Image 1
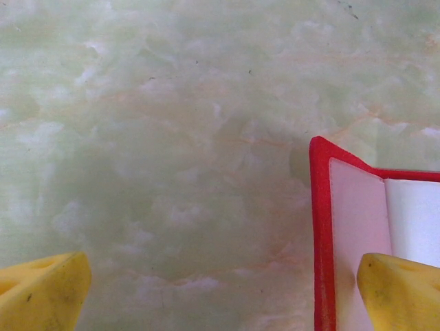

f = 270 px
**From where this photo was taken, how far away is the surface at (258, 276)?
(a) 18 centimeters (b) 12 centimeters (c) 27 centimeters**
b

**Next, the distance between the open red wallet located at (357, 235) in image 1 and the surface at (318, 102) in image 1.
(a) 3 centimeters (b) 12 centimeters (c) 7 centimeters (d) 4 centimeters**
c

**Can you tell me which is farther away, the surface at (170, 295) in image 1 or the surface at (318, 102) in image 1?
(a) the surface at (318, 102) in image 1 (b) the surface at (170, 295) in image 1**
a

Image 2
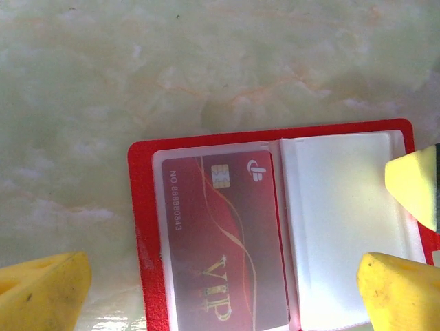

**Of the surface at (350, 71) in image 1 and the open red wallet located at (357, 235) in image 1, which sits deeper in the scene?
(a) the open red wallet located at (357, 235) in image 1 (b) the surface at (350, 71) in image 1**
b

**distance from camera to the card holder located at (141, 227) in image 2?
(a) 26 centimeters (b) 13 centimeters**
b

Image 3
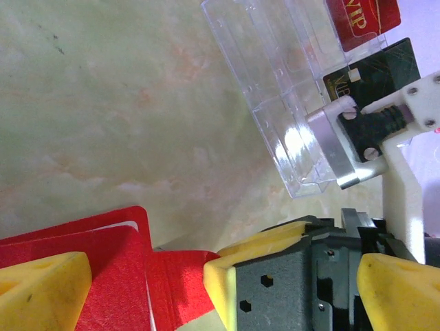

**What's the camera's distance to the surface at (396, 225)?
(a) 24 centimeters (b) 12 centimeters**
b

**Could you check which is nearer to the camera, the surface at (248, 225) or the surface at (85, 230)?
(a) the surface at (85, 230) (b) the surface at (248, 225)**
a

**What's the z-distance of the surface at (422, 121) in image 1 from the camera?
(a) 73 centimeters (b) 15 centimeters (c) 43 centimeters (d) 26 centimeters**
b

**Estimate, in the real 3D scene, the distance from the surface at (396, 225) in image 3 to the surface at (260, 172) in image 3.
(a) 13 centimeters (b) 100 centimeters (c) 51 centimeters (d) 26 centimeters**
a

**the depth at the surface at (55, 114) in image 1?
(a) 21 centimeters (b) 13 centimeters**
b

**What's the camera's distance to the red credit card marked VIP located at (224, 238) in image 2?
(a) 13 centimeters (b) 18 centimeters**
a

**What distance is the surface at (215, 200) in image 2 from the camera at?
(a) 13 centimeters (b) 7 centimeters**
a

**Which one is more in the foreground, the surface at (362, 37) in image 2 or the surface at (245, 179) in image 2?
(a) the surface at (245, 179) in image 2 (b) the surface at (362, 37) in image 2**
a

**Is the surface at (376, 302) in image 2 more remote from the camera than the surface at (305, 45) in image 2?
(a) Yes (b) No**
b

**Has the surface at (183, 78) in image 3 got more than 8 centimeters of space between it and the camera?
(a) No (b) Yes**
b

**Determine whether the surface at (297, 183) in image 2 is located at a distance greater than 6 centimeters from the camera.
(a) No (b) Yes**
b

